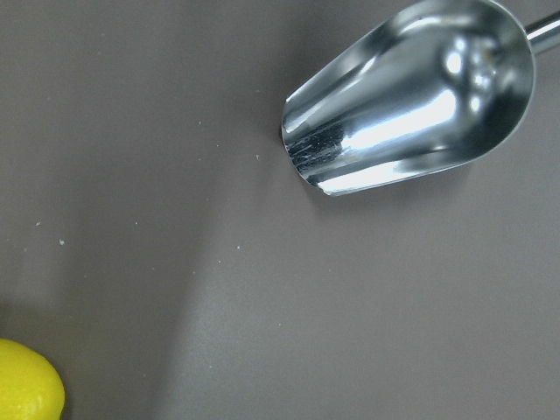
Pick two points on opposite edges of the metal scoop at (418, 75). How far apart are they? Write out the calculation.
True size: about 9.5 cm
Edges: (386, 21), (470, 161)
Apparent size = sqrt((470 - 386)^2 + (161 - 21)^2) = 163 px
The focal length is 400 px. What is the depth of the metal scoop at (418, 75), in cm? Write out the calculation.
Depth = focal length * true size / apparent size = 400 * 9.5 / 163 = 23.3 cm
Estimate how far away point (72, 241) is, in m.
0.271
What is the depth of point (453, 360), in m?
0.287
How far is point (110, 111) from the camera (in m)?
0.264
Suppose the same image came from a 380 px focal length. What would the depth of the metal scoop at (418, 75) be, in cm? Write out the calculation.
Depth = focal length * true size / apparent size = 380 * 9.5 / 163 = 22.1 cm
